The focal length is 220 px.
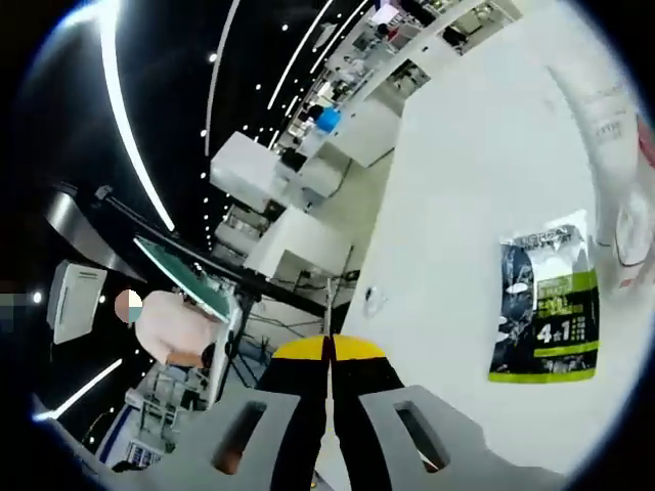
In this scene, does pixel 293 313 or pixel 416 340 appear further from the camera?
pixel 293 313

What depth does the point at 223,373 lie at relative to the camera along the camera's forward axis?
308mm

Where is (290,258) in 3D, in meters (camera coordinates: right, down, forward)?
(-0.349, 0.151, 1.918)

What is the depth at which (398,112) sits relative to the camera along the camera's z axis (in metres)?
2.384

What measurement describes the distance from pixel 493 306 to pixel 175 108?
3.459 meters

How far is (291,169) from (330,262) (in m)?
2.314

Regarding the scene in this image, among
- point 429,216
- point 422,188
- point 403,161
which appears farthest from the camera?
point 403,161

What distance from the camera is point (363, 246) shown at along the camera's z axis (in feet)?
6.612

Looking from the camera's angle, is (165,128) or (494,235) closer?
(494,235)

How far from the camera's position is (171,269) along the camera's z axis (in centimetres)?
33.5

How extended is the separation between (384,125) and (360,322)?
8.281 ft

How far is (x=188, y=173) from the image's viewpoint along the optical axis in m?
3.572

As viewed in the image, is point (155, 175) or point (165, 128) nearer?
point (165, 128)

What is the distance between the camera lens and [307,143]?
3.109 meters

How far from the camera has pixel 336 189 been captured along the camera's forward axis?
3.662 meters

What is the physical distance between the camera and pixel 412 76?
2.475 metres

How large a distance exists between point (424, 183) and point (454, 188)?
0.295 feet

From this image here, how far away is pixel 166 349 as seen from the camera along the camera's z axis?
0.793 meters

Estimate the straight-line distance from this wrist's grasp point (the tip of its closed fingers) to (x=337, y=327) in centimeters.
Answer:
151.8

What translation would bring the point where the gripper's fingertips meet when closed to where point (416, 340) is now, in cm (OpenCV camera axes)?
(9.8, 6.9, 11.0)

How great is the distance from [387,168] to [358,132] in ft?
1.939

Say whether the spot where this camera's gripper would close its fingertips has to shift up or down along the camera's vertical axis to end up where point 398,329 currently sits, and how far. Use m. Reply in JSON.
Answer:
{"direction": "down", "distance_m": 0.067}

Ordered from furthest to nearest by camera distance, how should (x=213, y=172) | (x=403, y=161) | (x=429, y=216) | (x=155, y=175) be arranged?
(x=213, y=172) > (x=155, y=175) > (x=403, y=161) > (x=429, y=216)

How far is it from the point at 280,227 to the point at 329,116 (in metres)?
1.782

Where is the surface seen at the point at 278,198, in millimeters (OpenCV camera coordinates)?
(-1050, -888, 4391)

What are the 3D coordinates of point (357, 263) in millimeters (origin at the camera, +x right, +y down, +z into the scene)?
(258, 199, 1944)

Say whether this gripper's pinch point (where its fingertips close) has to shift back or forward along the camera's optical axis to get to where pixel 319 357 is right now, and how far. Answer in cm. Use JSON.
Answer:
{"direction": "back", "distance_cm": 4.5}
